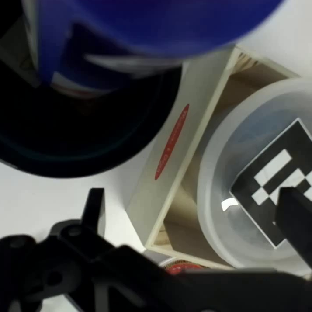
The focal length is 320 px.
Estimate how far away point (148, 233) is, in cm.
19.9
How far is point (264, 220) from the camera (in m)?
0.19
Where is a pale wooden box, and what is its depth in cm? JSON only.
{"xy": [152, 202], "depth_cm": 21.2}
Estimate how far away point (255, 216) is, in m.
0.19
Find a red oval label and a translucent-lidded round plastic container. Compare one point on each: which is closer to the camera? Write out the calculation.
Red oval label: at (172, 141), depth ≈ 21.7 cm
Translucent-lidded round plastic container: at (292, 166), depth ≈ 18.7 cm
Compare the depths: 18.7 < 21.7
Closer to the camera: translucent-lidded round plastic container
